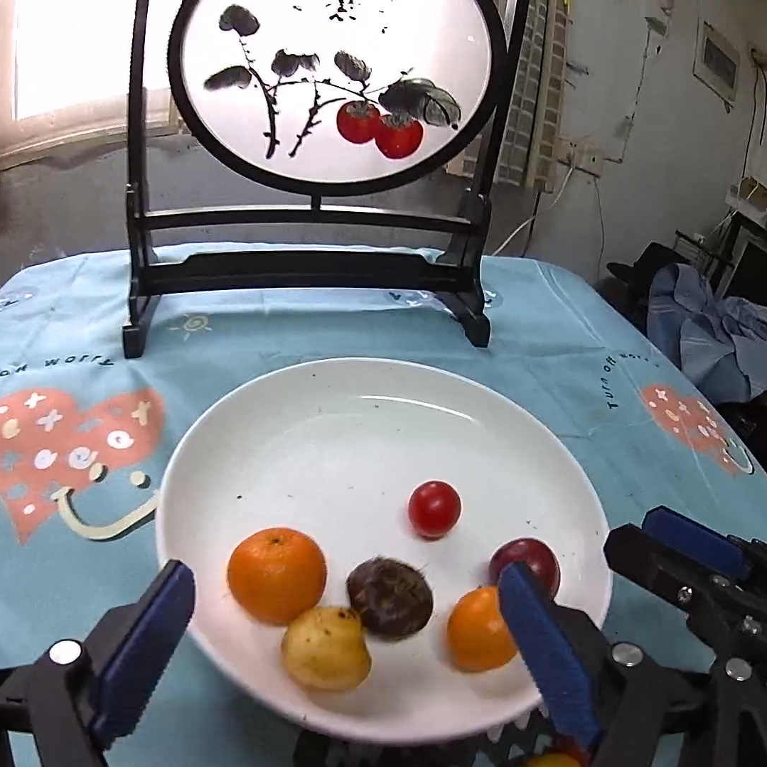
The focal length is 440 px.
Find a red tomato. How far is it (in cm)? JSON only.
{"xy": [433, 505], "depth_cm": 23.3}
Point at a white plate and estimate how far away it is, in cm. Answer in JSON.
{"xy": [323, 448], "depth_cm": 28.8}
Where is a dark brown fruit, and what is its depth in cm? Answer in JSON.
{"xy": [389, 596], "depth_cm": 19.2}
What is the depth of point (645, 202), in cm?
97.4
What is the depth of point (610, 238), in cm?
106.4
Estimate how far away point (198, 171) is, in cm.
80.8
